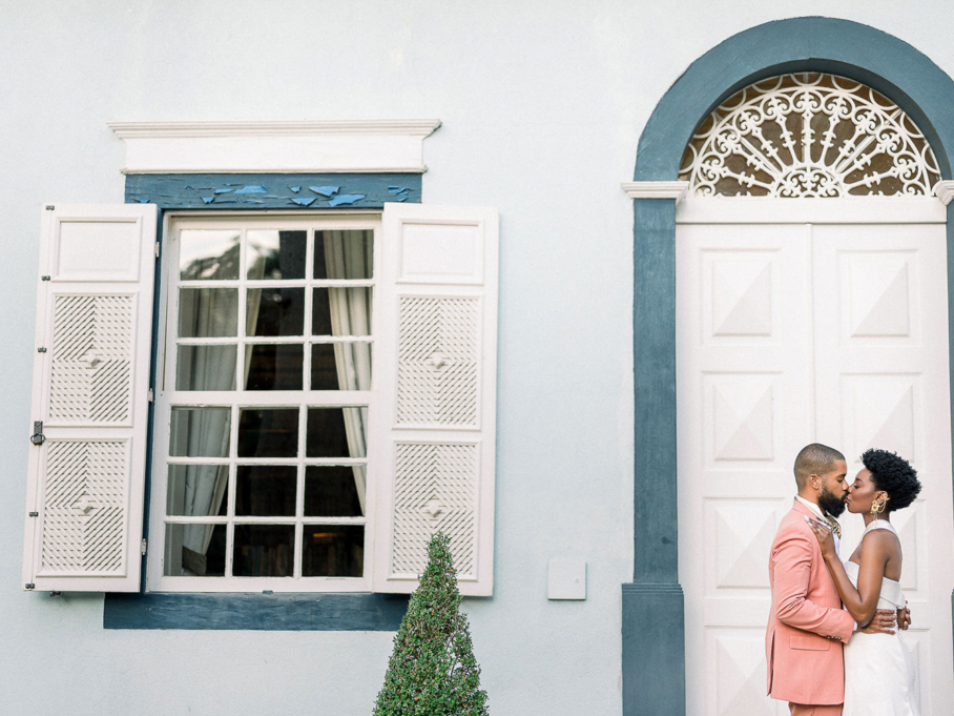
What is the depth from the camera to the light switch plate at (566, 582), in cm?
458.6
